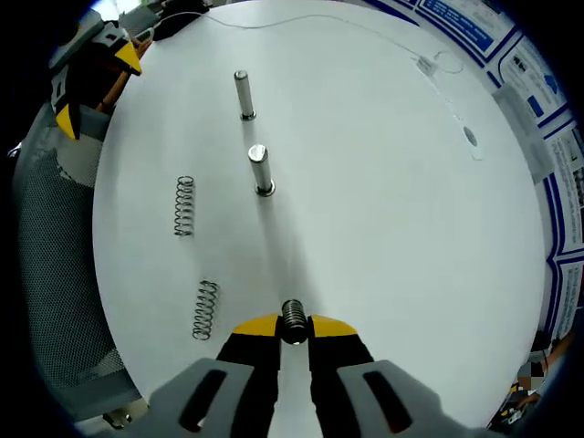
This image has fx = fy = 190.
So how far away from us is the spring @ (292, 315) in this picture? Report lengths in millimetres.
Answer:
About 117 mm.
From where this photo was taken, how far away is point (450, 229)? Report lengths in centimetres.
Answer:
The depth is 17.0 cm.
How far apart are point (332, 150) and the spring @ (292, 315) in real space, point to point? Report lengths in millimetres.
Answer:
About 146 mm apart.
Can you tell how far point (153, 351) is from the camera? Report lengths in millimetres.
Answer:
The camera is 124 mm from point (153, 351).
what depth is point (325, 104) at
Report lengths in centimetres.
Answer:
Maybe 18.1 cm.
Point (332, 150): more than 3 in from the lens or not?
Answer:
Yes
